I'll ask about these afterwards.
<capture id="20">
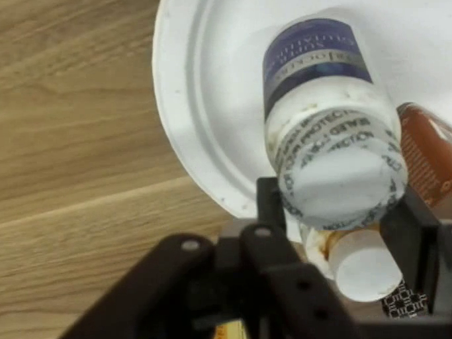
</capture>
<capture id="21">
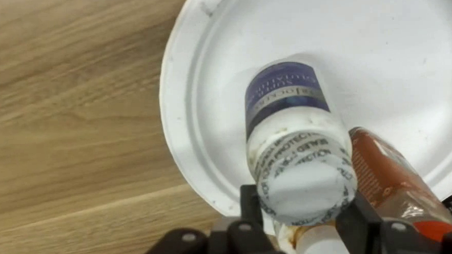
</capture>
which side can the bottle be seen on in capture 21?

right

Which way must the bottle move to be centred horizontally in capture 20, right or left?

left

